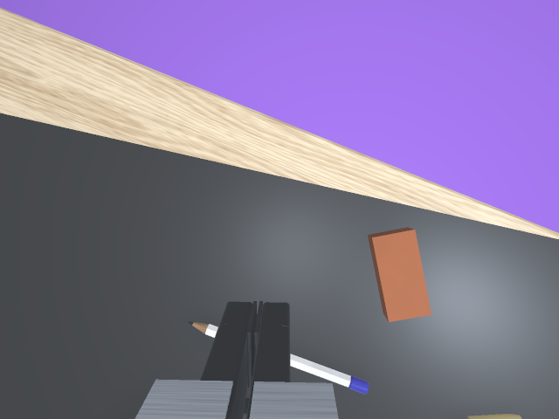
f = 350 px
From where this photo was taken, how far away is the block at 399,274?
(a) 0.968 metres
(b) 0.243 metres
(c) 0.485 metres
b

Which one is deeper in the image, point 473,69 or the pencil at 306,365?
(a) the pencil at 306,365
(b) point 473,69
b

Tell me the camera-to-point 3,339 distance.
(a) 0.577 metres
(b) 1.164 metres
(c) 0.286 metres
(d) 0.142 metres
c

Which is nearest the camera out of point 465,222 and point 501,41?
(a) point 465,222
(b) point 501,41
a

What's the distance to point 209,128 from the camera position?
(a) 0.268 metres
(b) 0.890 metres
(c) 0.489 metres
a

